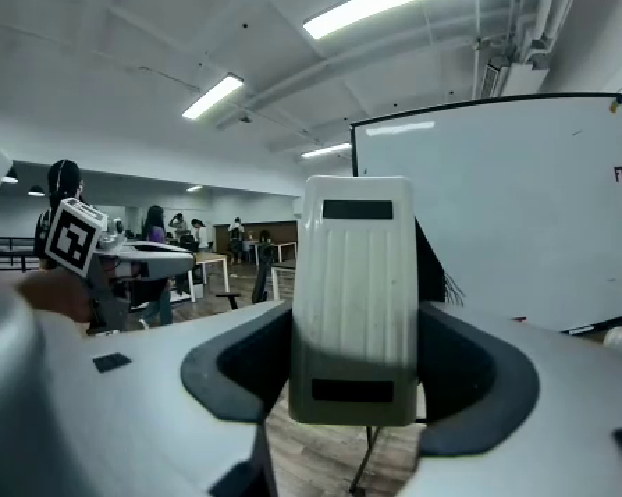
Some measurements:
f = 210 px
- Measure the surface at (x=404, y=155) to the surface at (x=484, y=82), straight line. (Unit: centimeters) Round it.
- 262 cm
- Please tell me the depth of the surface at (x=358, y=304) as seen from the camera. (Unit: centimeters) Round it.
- 9 cm
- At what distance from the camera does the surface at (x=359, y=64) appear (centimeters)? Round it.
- 206 cm
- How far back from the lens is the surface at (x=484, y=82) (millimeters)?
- 1530 mm
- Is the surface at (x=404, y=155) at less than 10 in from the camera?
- No
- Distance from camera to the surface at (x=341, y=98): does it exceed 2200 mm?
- Yes
